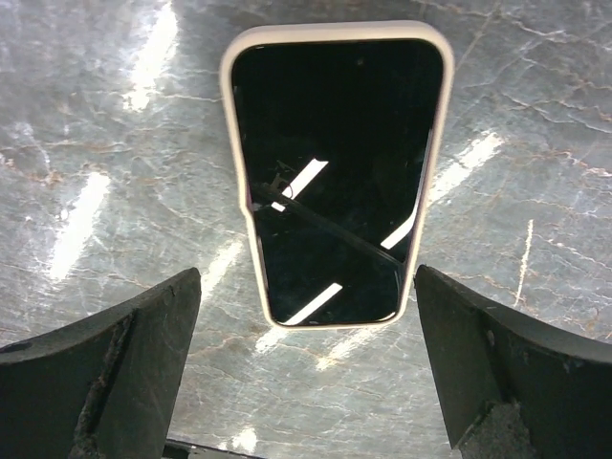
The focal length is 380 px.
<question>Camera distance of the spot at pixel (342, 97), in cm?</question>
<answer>Its depth is about 12.5 cm.</answer>
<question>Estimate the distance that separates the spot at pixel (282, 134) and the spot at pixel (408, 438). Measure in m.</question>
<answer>Looks like 0.337 m.</answer>
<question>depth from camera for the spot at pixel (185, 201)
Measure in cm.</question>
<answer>It's 16.3 cm away.</answer>
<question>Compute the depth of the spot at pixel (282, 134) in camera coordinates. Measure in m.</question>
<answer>0.132 m.</answer>
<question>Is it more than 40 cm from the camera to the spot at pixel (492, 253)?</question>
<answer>Nope</answer>
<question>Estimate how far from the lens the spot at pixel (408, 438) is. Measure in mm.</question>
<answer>Maybe 354 mm.</answer>
